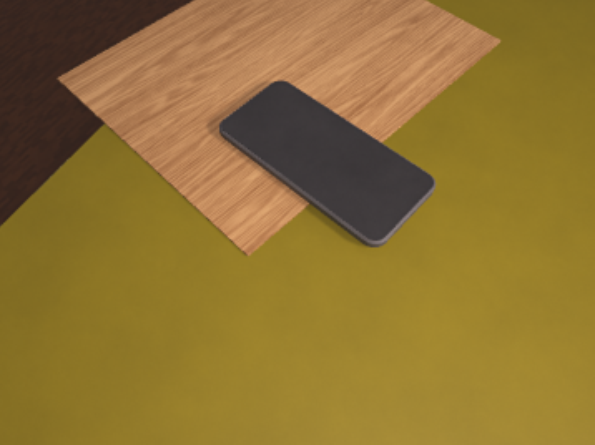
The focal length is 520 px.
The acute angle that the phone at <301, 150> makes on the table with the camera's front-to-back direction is 52°.
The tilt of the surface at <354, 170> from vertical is 90°.
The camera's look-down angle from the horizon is 58°.
